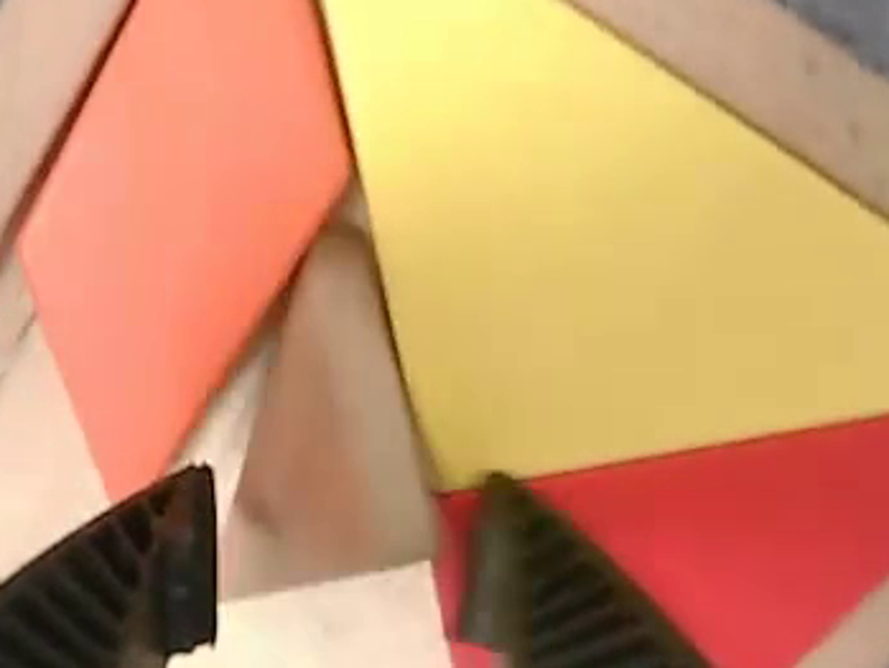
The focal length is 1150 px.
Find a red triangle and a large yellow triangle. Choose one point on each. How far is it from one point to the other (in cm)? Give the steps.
Red triangle: at (760, 541), depth ≈ 12.8 cm
Large yellow triangle: at (625, 281), depth ≈ 11.8 cm
Gap across the image ≈ 3.3 cm
Depth gap = 12.8 - 11.8 = 1.0 cm
Straight-line distance = √(gap across the image² + depth gap²) = √(3.3² + 1.0²) = 3.4 cm
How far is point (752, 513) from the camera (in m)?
0.126
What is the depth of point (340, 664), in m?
0.146
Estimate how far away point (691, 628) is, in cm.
13.2
